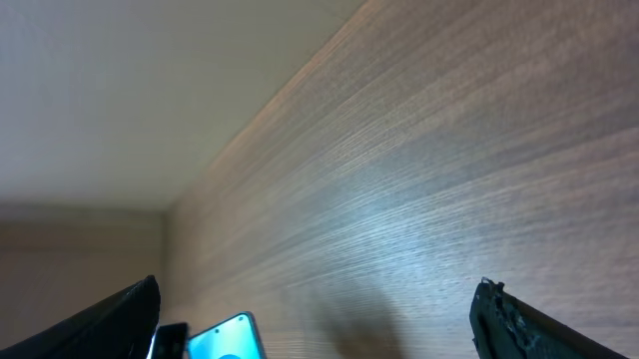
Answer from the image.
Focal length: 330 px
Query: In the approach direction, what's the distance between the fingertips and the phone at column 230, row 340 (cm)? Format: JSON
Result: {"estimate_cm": 11.3}
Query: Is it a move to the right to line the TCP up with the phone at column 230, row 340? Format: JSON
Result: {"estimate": false}
